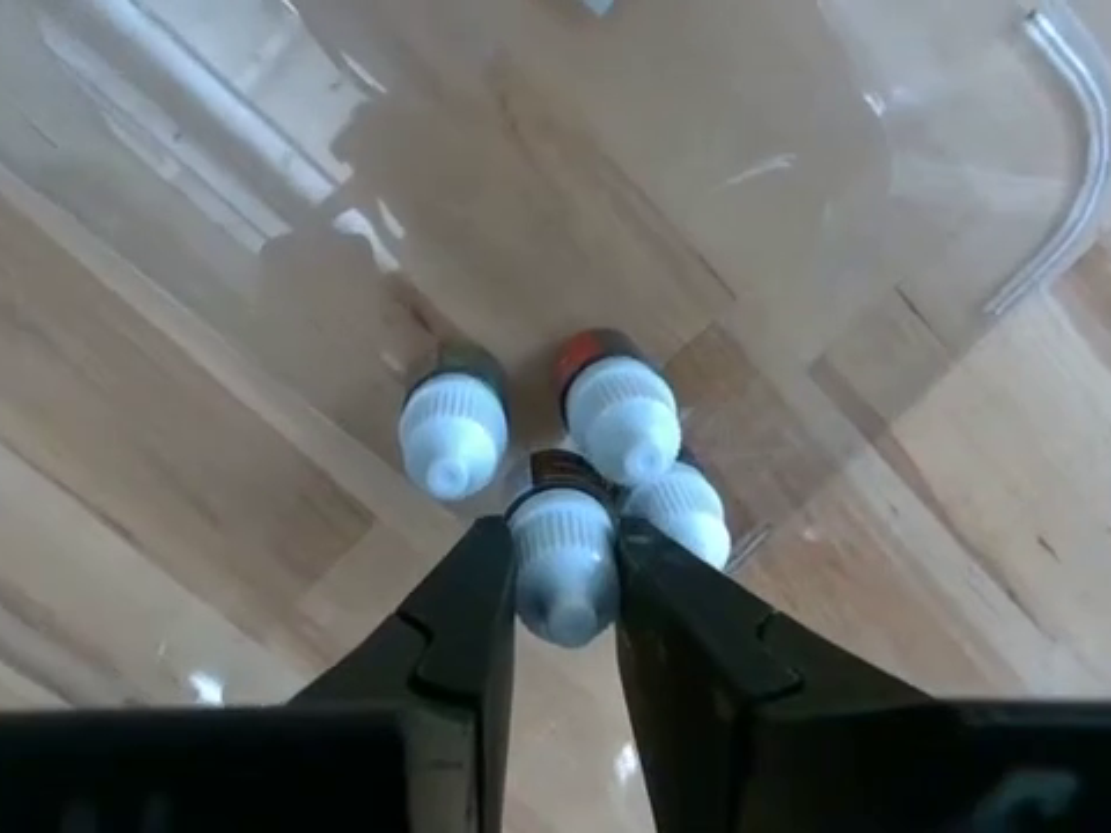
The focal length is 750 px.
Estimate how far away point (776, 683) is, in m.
0.061
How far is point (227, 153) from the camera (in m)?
0.143
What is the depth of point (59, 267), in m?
0.149
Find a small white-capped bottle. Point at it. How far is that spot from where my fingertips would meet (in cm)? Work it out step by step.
Where the fingertips would meet: at (568, 547), depth: about 10.9 cm
Small white-capped bottle: at (454, 419), depth: about 11.7 cm
Forward = object depth - fingertip depth = 11.7 - 10.9 = 0.8 cm
Right of the fingertips: about -1.7 cm
Down from the fingertips: about -1.8 cm
Straight-line distance = sqrt(forward^2 + right^2 + down^2) = sqrt(0.8^2 + (-1.7)^2 + (-1.8)^2) = 2.6 cm
